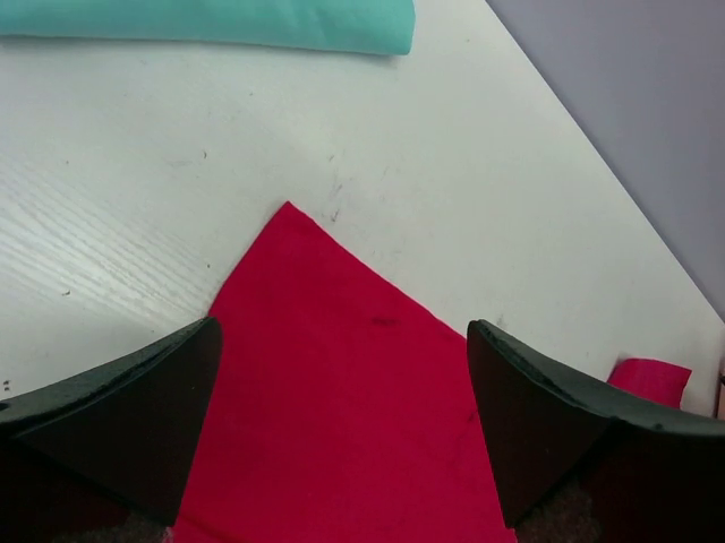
* **lens-to-pixel (x=258, y=513) distance:** 10.7 inches.
* **pixel (x=470, y=198) vs pixel (x=204, y=71) farther:** Pixel (x=470, y=198).
* **pixel (x=105, y=416) camera distance:** 3.2 inches.
* **distance camera to pixel (x=716, y=208):** 20.3 inches.
* **measured depth of pixel (x=220, y=317):** 10.8 inches.
* **measured depth of pixel (x=169, y=66):** 10.5 inches.
* **pixel (x=220, y=317) → pixel (x=470, y=198) length:** 9.5 inches.
